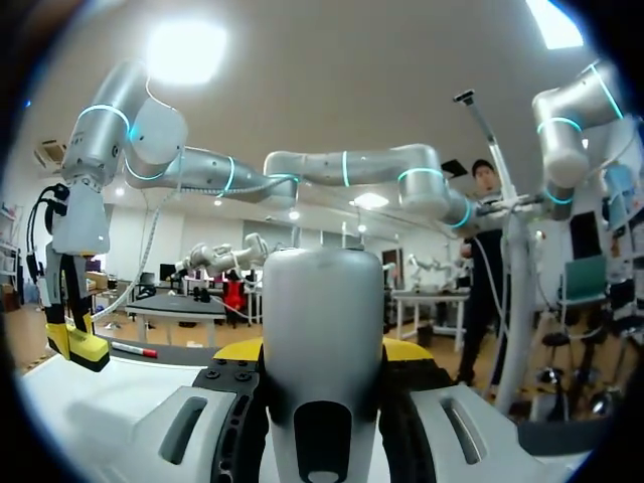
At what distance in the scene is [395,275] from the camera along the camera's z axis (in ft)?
17.512

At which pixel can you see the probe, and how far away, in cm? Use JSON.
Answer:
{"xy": [322, 332], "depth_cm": 7.0}

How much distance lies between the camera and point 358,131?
2.221 meters

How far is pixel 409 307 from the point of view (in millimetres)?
4184

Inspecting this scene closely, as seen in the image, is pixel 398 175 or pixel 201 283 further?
pixel 201 283

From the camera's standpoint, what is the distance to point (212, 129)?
6.501 feet

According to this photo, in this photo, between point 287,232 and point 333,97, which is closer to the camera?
point 333,97

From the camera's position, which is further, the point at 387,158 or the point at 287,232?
the point at 287,232

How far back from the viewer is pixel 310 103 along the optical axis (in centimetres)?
177.8

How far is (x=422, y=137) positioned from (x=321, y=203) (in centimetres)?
264.0

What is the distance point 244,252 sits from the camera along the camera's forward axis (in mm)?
1351

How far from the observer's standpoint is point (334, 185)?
0.575m

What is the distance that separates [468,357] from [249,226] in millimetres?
4627

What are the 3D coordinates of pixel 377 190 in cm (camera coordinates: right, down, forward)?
(92.5, -105.9, 370.6)

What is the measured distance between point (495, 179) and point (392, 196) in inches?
111.49

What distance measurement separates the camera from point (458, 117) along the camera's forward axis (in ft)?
5.613

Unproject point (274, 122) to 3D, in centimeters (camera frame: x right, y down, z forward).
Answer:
(-59.0, -141.9, 203.6)

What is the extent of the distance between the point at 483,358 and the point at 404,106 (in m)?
2.815
